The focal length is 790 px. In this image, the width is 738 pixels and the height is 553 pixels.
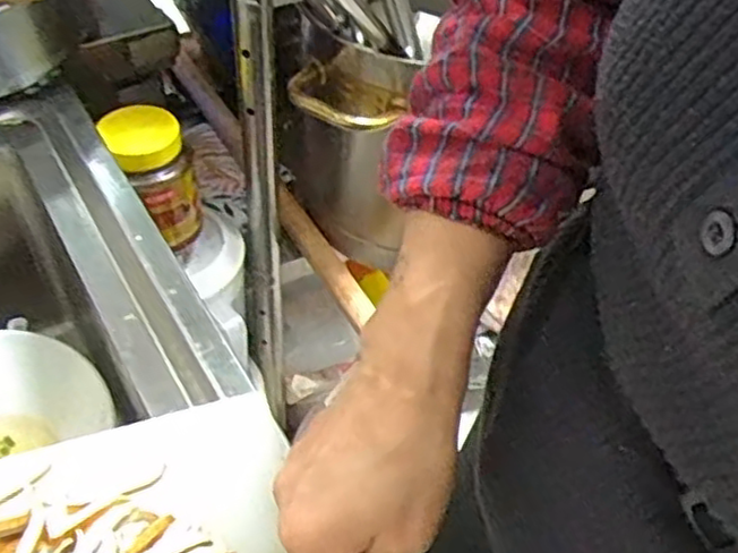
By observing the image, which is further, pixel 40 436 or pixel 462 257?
pixel 40 436

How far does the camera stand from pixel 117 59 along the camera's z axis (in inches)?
32.22

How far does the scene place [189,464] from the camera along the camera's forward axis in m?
0.47

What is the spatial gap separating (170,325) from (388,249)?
38.8 cm

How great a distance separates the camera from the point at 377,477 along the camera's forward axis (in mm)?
324

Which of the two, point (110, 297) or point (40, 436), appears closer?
point (110, 297)

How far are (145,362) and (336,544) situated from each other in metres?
0.26

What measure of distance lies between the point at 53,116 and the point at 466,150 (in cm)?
54.4

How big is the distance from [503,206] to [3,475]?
1.081 feet

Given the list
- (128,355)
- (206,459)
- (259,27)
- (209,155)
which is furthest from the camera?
(209,155)

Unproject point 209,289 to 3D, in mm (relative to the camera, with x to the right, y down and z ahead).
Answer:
(-170, 14, 839)

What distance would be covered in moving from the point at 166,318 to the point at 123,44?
1.245 ft

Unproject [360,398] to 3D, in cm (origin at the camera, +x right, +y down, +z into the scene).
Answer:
(-0.4, 5.2, 33.5)

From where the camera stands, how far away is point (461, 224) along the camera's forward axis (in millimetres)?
326

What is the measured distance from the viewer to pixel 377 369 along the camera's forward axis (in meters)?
0.33

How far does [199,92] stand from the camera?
43.10 inches

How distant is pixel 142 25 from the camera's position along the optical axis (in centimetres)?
83.0

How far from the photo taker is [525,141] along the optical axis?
321 mm

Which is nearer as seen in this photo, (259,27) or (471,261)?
(471,261)

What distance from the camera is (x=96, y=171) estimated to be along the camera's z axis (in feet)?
2.21

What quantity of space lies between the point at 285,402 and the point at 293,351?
0.259 ft

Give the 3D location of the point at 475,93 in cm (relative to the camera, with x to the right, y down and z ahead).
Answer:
(4.4, -7.5, 32.5)

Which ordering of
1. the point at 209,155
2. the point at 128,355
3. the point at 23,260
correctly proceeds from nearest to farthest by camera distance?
the point at 128,355
the point at 23,260
the point at 209,155
